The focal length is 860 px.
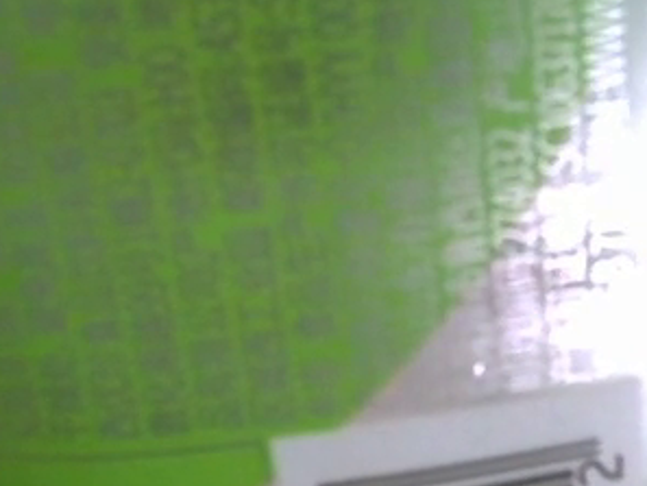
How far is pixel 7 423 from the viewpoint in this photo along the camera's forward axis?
0.05m

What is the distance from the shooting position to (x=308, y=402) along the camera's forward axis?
51 millimetres

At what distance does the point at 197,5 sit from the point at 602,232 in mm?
26

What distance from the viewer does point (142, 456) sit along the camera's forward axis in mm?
51

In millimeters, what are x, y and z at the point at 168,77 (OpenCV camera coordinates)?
(-8, -9, 48)

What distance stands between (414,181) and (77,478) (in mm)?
26

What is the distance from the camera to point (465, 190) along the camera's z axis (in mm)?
48

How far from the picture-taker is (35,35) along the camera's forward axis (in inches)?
1.88

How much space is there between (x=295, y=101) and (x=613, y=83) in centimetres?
1.8

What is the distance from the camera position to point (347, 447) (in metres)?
0.05

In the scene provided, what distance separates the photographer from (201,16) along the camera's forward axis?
4.7 centimetres

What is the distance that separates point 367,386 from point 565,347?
12 mm

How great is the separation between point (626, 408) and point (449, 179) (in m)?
0.02

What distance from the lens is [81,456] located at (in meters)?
0.05

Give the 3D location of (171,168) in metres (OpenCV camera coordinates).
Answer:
(-0.008, -0.004, 0.048)

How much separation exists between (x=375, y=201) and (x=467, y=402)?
0.01 metres

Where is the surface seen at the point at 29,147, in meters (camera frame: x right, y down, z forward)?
(-0.016, -0.005, 0.049)

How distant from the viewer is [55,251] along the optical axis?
0.05 meters
